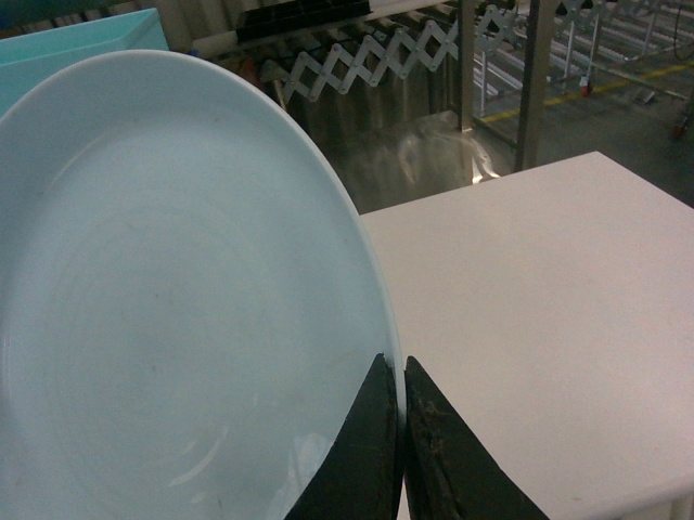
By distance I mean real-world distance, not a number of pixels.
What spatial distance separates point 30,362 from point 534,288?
50.2 centimetres

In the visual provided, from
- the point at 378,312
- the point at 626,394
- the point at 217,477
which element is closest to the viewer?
the point at 378,312

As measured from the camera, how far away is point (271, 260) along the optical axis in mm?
119

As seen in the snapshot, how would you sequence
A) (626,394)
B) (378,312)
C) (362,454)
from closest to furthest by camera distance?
(362,454) < (378,312) < (626,394)

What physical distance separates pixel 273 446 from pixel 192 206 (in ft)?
0.239

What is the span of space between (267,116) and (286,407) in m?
0.075

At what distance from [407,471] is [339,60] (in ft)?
5.338

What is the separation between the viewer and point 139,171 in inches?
5.32

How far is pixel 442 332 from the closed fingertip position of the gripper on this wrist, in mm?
413

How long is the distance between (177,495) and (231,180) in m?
0.095

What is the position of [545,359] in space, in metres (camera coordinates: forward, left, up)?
(0.447, -0.198, -0.093)

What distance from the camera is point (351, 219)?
94 millimetres

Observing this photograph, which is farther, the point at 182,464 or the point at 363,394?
the point at 182,464

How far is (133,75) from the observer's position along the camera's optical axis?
0.119 meters

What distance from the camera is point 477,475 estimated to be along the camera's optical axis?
0.066 m

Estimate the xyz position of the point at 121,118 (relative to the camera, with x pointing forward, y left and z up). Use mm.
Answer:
(132, 71, 46)

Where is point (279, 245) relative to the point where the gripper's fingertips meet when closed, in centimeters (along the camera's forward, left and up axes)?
(1.6, 2.9, 2.9)

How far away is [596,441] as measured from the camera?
373 millimetres

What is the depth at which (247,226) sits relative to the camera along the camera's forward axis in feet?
0.398

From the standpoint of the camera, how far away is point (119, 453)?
139 millimetres

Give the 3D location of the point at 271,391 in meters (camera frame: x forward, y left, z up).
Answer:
(0.119, 0.023, -0.034)

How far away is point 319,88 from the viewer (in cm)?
149.3

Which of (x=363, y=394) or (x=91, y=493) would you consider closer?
(x=363, y=394)

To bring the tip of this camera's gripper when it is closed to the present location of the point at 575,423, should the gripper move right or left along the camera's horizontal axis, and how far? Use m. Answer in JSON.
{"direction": "right", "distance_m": 0.190}

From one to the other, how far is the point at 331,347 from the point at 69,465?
0.105 meters

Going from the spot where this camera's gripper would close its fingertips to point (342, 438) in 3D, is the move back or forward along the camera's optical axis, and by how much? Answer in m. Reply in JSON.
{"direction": "back", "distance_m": 0.029}
